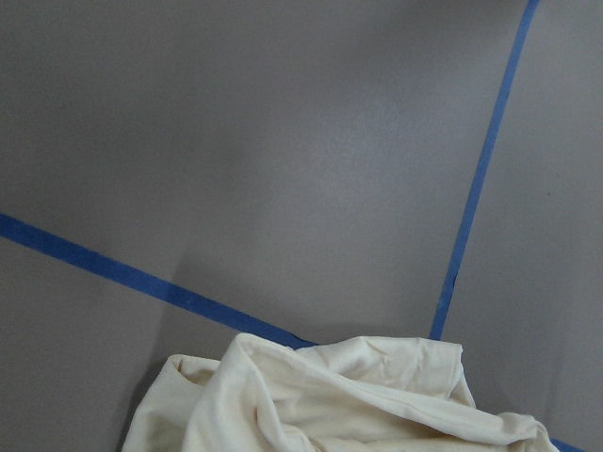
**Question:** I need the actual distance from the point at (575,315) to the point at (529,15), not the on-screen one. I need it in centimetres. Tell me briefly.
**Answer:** Around 27.5 centimeters.

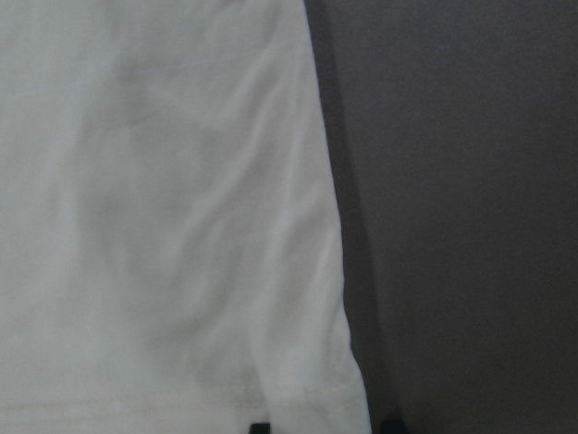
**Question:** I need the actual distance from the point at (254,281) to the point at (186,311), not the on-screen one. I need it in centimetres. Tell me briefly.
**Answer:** Around 2.9 centimeters.

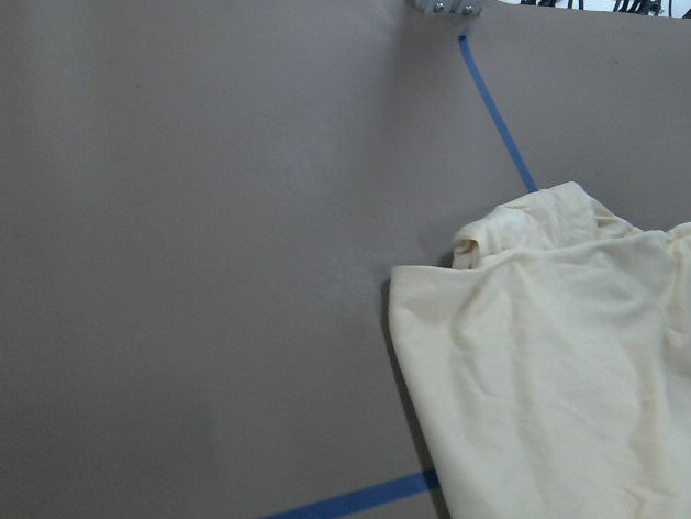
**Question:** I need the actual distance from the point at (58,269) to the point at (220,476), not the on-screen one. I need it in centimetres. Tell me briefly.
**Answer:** Around 13.7 centimeters.

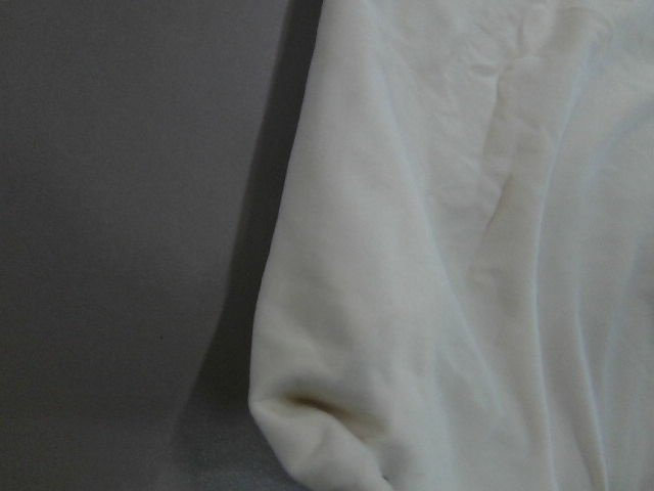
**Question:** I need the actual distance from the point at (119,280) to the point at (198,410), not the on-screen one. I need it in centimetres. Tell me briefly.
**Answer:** Around 4.7 centimeters.

